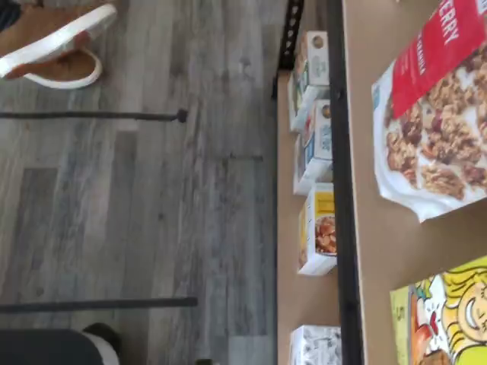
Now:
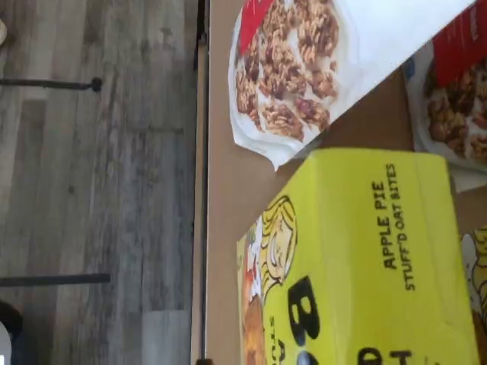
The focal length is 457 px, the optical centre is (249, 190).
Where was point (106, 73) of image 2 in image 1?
[191, 104]
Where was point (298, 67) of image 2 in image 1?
[474, 139]
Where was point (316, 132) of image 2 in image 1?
[479, 194]
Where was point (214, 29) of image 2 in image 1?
[351, 87]
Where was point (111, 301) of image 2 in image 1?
[199, 324]
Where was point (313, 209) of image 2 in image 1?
out of view
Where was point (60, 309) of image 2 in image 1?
[152, 330]
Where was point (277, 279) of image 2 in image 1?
[481, 342]
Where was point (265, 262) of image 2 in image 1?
[456, 322]
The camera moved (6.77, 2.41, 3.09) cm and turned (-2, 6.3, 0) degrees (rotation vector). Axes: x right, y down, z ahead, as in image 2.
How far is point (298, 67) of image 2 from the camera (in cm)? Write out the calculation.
Match in image 1: (474, 139)
Lens distortion: small
With the camera's turn undone = (474, 139) rotated by (2, -6.3, 0) degrees = (415, 125)
Shift in x = 415 − 298 = 117 px
Pixels from centre = 415 − 249 = 166 px
Depth = (focal length × move right − pixels from centre × move ahead) / shift = (457 × 6.77 − 166 × 3.09) / 117 = (3093.89 − 512.94) / 117 = 2580.95 / 117 = 22.1 cm
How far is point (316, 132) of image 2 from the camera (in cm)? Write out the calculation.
Match in image 1: (479, 194)
Lens distortion: small
With the camera's turn undone = (479, 194) rotated by (2, -6.3, 0) degrees = (419, 178)
Shift in x = 419 − 316 = 103 px
Pixels from centre = 419 − 249 = 170 px
Depth = (focal length × move right − pixels from centre × move ahead) / shift = (457 × 6.77 − 170 × 3.09) / 103 = (3093.89 − 525.3) / 103 = 2568.59 / 103 = 24.9 cm
